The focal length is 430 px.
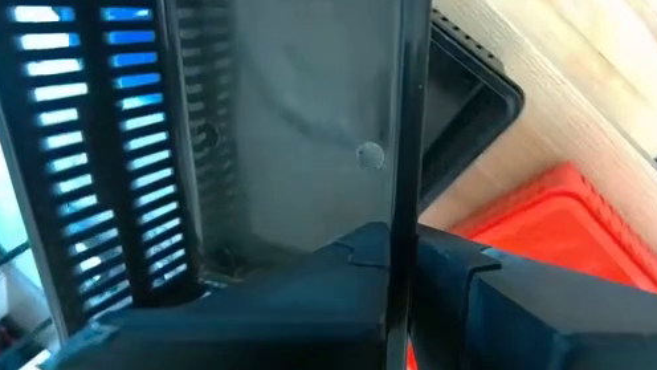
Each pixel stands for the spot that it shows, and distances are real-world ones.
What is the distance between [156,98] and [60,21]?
40 millimetres

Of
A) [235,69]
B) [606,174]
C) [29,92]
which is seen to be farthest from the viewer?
[606,174]

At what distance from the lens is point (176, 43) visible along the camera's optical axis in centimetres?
16.9

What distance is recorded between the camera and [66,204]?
14.6 cm

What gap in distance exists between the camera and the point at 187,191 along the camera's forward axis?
18.6 centimetres

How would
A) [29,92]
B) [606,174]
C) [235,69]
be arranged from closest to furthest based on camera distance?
1. [29,92]
2. [235,69]
3. [606,174]

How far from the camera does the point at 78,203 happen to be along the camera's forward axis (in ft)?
0.491

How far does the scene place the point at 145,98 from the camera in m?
0.167

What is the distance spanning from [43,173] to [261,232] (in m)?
0.079

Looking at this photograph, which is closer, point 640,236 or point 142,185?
point 142,185

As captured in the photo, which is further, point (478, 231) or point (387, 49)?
point (478, 231)

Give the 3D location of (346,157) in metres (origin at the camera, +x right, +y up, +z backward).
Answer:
(0.007, 0.010, -0.157)

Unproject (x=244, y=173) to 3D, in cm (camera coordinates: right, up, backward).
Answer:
(-3.4, 0.5, -17.9)

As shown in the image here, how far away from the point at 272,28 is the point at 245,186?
64 millimetres

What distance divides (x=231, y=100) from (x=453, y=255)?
126mm

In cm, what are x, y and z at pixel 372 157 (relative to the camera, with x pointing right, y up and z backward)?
(1.6, 1.0, -15.2)

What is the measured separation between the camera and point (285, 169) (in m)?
0.171

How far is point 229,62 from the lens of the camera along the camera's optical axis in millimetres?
165

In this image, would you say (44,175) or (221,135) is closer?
(44,175)

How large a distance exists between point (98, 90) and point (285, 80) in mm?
64

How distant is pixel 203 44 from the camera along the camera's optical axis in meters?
0.167

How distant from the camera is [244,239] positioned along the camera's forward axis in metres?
0.188

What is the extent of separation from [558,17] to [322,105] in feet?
0.837
